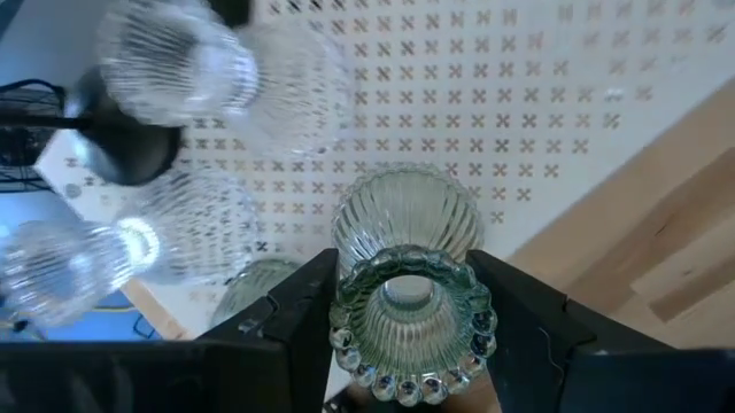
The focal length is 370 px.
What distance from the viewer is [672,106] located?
0.511 feet

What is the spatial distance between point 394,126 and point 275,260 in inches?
3.87

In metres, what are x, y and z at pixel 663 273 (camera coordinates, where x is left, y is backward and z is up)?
(-0.246, -0.308, -0.053)

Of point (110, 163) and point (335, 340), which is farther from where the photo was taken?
point (110, 163)

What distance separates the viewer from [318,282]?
82mm

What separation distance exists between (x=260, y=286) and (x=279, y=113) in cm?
9.1

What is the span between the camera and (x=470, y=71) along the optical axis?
17.1 cm

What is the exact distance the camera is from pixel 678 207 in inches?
11.72

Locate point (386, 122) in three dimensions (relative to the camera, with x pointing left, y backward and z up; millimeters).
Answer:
(-8, -183, 43)

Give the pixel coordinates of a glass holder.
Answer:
(404, 286)

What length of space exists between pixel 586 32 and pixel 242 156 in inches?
6.85

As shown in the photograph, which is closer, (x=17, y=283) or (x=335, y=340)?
(x=335, y=340)

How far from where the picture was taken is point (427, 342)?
0.095 m

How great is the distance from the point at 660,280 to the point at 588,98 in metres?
0.235

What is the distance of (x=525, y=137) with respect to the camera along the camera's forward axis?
0.171 meters

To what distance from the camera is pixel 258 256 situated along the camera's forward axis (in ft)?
0.688

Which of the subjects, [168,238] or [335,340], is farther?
[168,238]

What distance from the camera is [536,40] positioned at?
16.3cm
